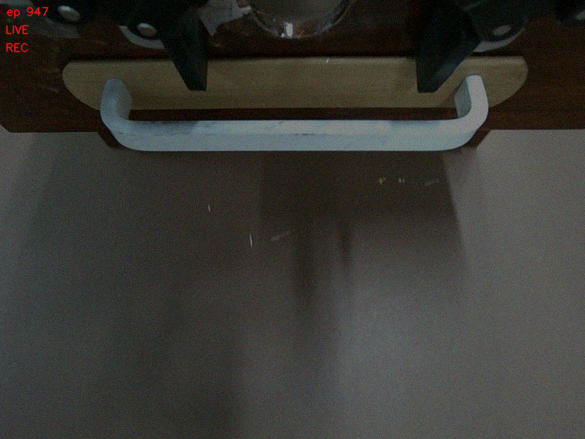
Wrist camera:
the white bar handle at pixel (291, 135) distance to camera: 180 mm
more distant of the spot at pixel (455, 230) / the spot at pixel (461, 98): the spot at pixel (455, 230)
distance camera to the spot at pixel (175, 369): 249 mm
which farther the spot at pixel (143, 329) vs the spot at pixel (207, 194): the spot at pixel (207, 194)
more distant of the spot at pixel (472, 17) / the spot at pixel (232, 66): the spot at pixel (232, 66)
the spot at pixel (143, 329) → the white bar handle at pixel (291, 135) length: 184 mm
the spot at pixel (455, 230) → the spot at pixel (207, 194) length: 212 mm
